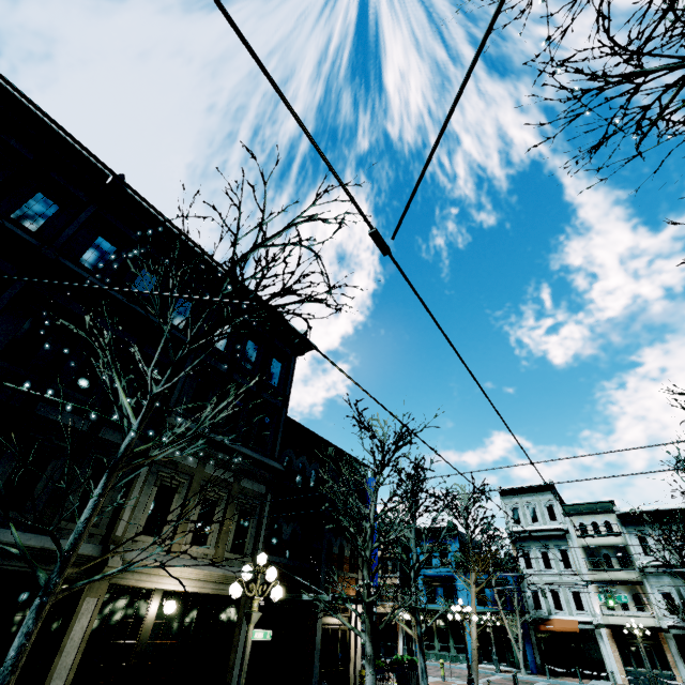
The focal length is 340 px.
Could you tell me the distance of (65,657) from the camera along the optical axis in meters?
7.46

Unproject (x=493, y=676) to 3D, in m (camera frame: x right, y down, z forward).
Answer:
(11.12, 24.57, 25.16)

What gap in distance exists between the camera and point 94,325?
34.1 feet

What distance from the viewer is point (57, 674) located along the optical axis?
7270 mm

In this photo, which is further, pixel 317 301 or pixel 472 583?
pixel 472 583

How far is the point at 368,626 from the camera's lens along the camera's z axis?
10633 mm

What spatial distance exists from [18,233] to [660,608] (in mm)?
40985

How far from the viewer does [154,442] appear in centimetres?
759

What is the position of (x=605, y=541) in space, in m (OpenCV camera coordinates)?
(23.02, 17.39, 30.00)

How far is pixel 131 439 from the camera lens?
22.0 feet

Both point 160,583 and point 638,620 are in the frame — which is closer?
point 160,583

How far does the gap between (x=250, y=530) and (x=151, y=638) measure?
3987mm

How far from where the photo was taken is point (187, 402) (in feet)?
39.3

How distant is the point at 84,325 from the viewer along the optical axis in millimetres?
10133

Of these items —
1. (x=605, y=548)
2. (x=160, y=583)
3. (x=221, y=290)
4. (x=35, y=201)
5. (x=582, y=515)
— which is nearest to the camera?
(x=221, y=290)

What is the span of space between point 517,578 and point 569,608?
13.9ft

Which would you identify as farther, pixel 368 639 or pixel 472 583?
pixel 472 583

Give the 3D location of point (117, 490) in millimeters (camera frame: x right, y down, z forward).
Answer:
(-6347, 4176, 9648)

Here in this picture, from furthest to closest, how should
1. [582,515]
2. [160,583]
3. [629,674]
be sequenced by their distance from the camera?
[582,515] → [629,674] → [160,583]

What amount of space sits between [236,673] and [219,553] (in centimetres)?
332

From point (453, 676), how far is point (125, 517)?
27324 mm

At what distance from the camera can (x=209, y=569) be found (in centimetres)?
1034

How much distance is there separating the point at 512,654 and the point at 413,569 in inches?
963
